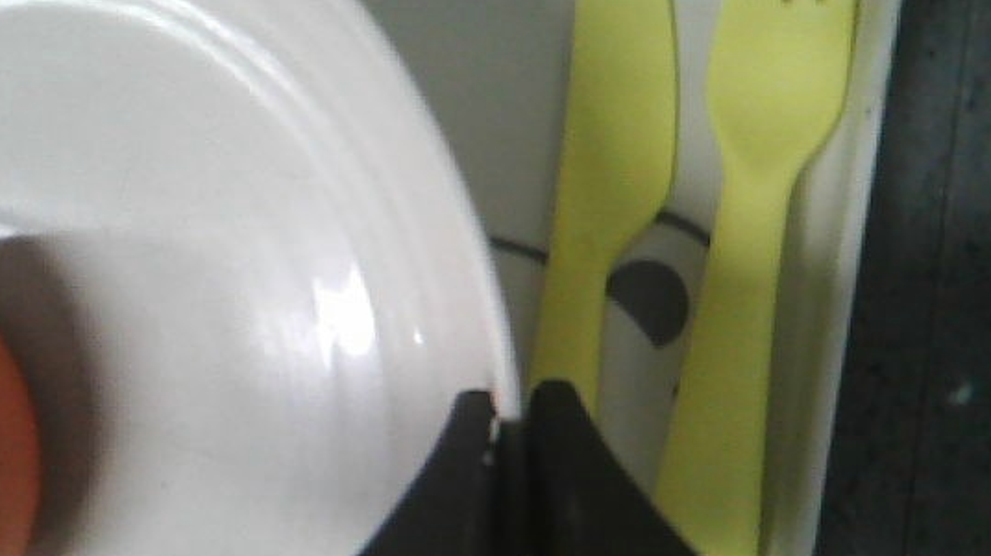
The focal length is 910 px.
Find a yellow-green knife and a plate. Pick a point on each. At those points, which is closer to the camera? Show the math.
Yellow-green knife: at (607, 139), depth ≈ 18.2 cm
Plate: at (202, 250), depth ≈ 16.0 cm
Compare the depths: 16.0 < 18.2
Answer: plate
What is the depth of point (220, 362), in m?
0.162
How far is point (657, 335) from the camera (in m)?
0.176
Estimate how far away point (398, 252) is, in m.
0.143
